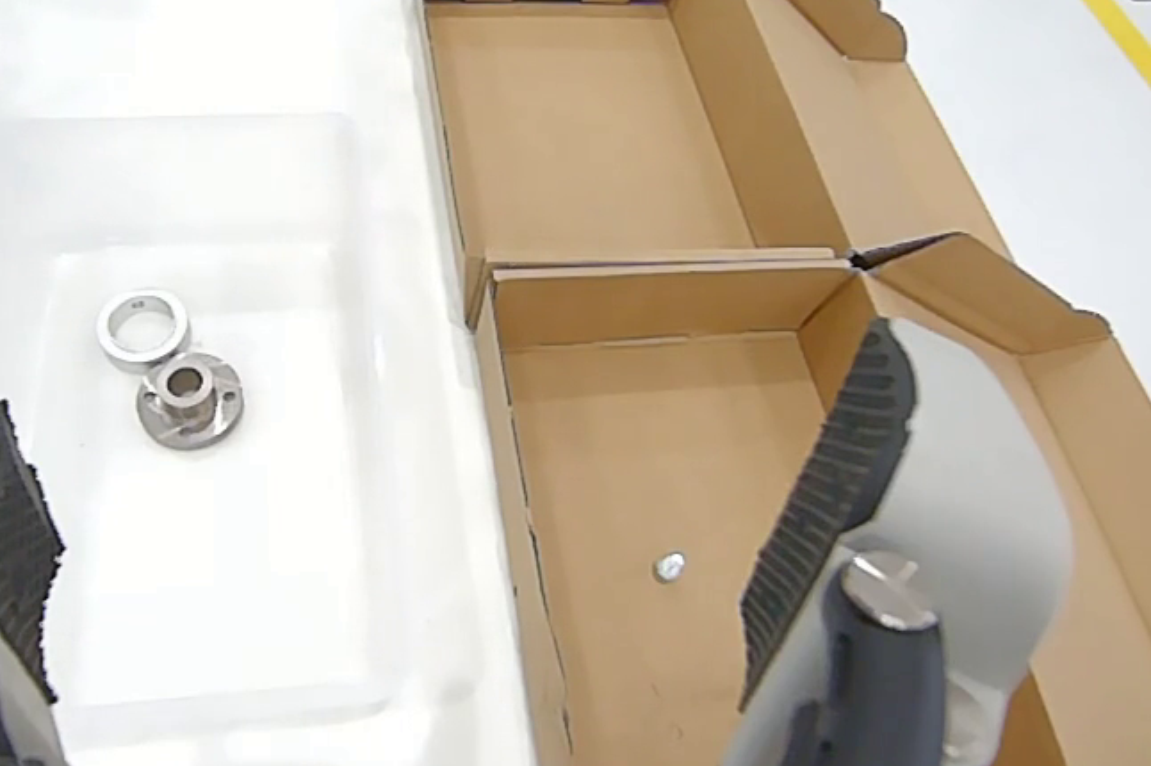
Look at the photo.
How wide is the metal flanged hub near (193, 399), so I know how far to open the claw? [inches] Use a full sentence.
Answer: A grasp on the metal flanged hub near (193, 399) requires a jaw opening of about 2.1 inches.
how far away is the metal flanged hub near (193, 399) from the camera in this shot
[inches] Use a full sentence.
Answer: As far as I can tell, the metal flanged hub near (193, 399) is 17.5 inches from the camera.
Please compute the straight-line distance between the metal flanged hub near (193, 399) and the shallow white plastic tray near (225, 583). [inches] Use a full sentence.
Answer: The straight-line distance between the metal flanged hub near (193, 399) and the shallow white plastic tray near (225, 583) is 3.7 inches.
